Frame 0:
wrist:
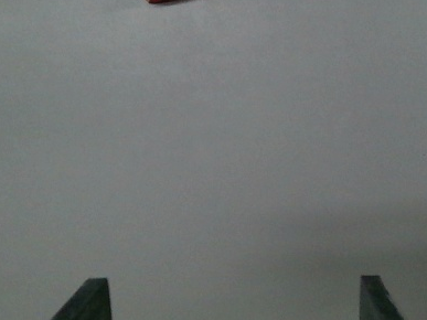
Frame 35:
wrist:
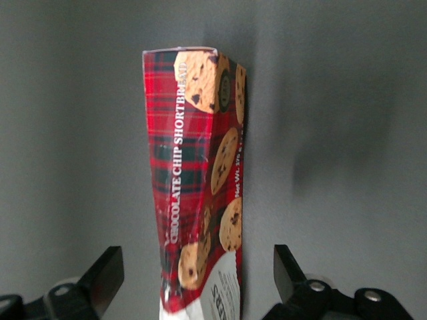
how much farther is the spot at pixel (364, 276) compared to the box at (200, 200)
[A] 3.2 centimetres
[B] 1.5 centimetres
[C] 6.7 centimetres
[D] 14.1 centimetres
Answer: C
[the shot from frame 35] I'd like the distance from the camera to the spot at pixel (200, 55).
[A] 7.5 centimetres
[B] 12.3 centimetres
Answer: B
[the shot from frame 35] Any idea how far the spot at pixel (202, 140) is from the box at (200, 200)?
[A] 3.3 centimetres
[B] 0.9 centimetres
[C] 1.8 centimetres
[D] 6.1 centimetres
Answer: A
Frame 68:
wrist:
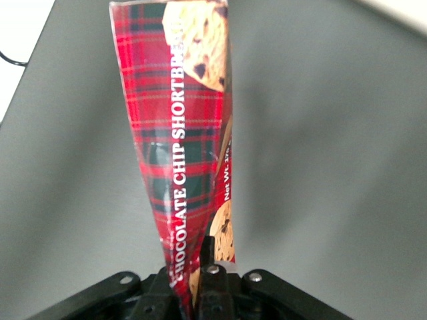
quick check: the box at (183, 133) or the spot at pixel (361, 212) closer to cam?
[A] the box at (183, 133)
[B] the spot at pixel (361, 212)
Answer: A
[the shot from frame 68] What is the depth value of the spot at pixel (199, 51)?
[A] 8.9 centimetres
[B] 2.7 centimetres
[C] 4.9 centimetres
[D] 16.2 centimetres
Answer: A
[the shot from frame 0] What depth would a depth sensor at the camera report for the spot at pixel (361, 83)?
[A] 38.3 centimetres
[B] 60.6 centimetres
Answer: B
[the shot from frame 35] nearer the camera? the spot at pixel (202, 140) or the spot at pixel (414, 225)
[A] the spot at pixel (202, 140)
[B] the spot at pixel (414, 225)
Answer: A
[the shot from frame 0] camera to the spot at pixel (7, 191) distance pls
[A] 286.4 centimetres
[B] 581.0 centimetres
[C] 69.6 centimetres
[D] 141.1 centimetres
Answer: C
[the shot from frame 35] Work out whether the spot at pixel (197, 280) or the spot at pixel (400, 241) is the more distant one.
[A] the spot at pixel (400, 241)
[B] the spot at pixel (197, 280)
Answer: A
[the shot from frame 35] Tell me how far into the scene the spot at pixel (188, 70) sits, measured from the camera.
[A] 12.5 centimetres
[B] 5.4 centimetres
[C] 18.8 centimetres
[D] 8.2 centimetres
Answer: A
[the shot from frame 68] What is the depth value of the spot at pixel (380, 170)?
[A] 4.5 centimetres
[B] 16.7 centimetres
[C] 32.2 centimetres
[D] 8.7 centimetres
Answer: C
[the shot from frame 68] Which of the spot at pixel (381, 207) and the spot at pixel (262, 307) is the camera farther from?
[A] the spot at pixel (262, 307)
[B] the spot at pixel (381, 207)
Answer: B
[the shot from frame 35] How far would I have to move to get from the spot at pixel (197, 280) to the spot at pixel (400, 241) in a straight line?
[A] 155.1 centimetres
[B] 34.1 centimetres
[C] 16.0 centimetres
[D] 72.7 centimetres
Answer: C
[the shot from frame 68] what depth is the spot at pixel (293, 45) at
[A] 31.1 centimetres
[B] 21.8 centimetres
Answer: A
